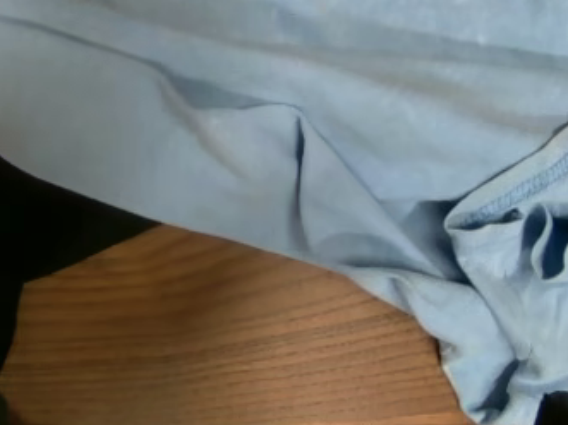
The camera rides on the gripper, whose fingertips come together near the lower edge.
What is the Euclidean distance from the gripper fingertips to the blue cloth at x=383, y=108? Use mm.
179
